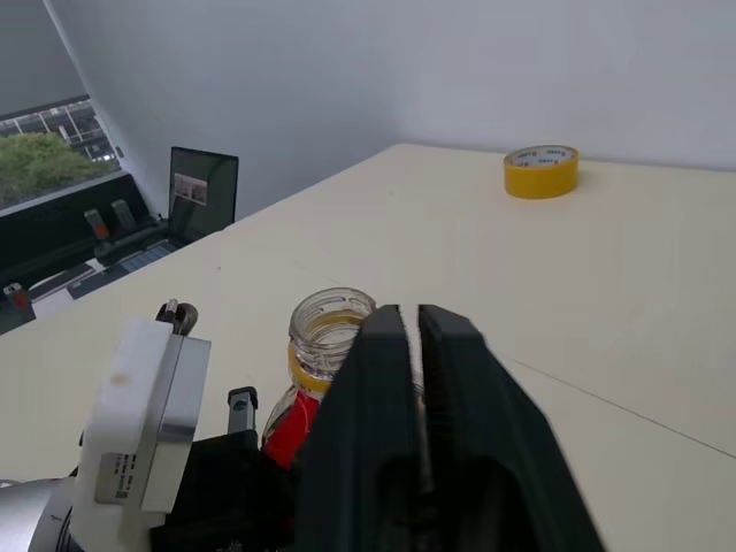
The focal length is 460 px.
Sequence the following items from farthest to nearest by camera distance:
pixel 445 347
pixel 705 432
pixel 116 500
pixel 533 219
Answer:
pixel 533 219 → pixel 705 432 → pixel 116 500 → pixel 445 347

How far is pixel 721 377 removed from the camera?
0.954 feet

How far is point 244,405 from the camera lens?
212 millimetres

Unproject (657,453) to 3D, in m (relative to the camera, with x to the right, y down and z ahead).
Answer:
(0.170, 0.103, 0.256)

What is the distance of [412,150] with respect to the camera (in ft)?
2.837

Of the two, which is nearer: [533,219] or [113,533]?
[113,533]

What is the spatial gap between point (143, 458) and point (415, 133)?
2.864ft

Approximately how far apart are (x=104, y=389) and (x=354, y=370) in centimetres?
6.9

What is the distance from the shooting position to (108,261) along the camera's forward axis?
982 millimetres

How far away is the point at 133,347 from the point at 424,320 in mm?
75

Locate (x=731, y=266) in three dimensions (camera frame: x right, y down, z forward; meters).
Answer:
(0.319, -0.006, 0.384)

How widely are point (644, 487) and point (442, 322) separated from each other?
0.773 feet

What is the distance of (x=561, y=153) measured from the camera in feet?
1.937

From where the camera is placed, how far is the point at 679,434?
0.264 meters

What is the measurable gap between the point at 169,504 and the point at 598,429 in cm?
25.7

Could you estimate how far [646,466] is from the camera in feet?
0.822

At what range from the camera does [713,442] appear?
25.5cm

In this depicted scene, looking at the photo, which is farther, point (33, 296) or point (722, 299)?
point (33, 296)

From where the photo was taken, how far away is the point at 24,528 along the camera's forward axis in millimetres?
136

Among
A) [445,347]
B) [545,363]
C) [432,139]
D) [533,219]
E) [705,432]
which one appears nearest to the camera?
[445,347]

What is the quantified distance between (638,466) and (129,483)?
0.263 metres

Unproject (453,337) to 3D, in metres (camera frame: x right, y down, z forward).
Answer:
(0.016, 0.011, 0.078)

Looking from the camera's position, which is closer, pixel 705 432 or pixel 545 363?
pixel 705 432
